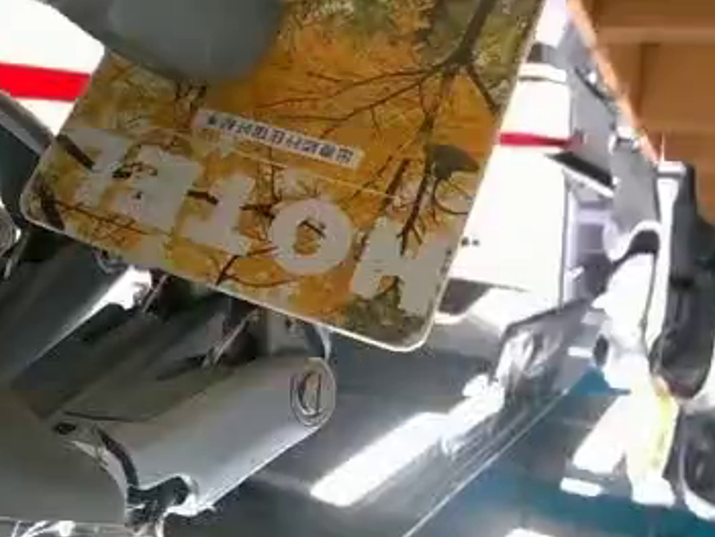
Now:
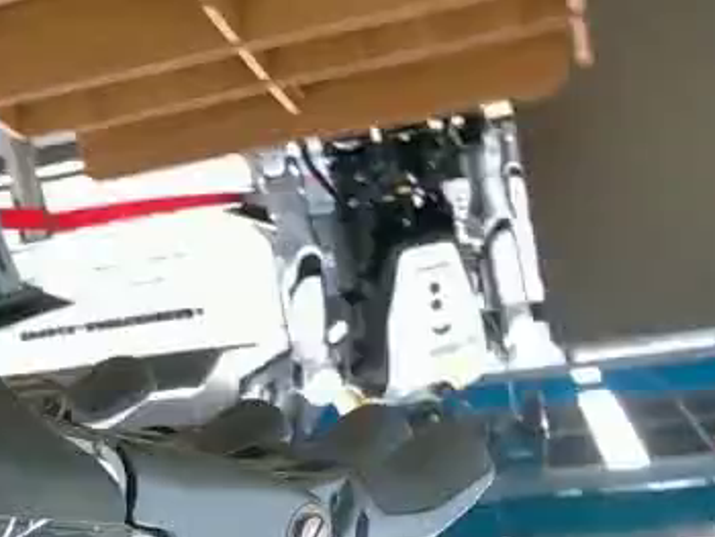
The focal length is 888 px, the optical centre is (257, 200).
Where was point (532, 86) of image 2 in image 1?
out of view
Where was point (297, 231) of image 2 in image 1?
[639, 202]
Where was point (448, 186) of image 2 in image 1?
out of view
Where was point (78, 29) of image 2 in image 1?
out of view
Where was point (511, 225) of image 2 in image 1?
out of view
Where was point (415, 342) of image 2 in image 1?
out of view
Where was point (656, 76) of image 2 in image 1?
out of view
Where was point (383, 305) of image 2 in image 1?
out of view
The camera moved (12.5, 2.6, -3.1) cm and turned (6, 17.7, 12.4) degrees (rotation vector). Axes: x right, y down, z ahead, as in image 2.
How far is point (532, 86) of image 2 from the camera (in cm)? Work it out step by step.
In image 1: out of view, so can't triangulate
Estimated depth ≈ 29.8 cm
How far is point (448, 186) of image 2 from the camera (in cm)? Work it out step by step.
In image 1: out of view, so can't triangulate
Estimated depth ≈ 223.4 cm
